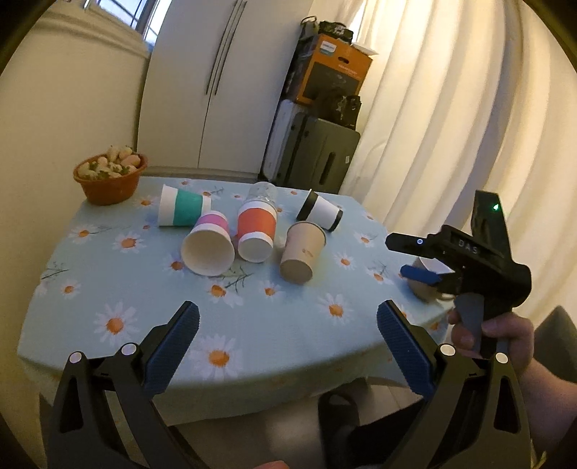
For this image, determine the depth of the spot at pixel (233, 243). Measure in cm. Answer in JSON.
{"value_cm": 38.1}
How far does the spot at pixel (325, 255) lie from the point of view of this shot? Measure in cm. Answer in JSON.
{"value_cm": 43.0}
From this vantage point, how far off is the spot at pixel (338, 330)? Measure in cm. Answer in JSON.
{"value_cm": 29.0}
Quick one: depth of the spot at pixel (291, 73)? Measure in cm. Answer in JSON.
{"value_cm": 129.6}
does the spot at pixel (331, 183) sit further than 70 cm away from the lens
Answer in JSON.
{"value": true}
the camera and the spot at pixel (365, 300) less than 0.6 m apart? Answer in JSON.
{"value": true}
